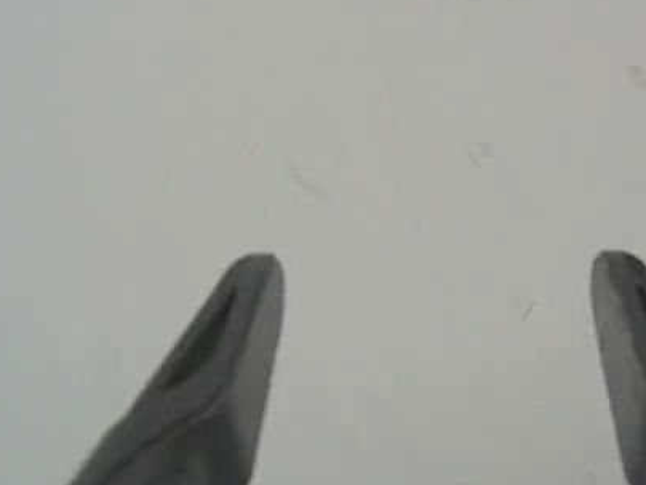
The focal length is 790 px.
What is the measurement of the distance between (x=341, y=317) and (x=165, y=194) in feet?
0.386

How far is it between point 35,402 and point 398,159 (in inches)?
9.61

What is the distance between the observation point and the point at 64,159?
0.429 metres

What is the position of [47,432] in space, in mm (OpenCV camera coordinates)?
(-152, 106, 488)

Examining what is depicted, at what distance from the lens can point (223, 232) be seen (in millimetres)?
441

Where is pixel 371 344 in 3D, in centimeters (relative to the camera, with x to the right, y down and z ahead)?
(2.9, 5.8, 46.4)

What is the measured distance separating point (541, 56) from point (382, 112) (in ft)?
0.297

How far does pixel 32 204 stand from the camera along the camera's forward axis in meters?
0.438

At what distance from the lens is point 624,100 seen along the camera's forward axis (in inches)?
16.11

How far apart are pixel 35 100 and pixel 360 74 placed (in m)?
0.163

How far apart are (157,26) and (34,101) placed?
0.073 meters

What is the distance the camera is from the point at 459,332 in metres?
0.461

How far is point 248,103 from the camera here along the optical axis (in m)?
0.417

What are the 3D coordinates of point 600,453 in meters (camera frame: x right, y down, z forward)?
(0.174, 0.134, 0.488)

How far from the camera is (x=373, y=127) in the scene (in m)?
0.419

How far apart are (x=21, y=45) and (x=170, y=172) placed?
0.094 metres

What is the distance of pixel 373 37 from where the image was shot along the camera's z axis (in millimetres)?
403

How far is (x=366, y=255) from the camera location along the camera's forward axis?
44.5cm
